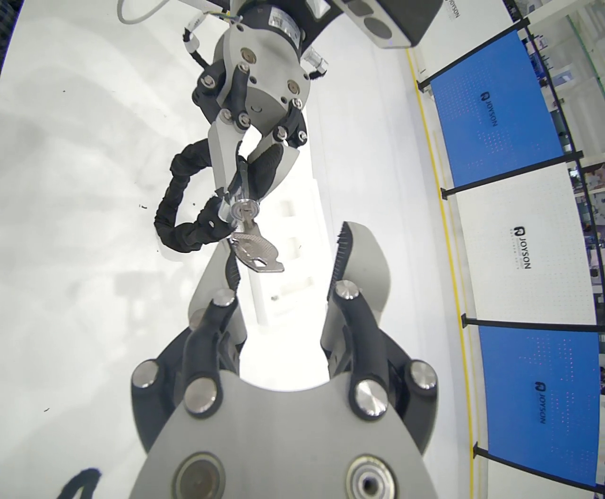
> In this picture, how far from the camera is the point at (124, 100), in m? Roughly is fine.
~0.38 m
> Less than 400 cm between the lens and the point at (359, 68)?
yes
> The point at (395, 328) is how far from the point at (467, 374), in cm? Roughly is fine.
~151 cm
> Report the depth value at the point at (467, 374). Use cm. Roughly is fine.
~231 cm
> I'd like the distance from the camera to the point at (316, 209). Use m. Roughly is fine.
~0.56 m
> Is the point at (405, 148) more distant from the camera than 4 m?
no
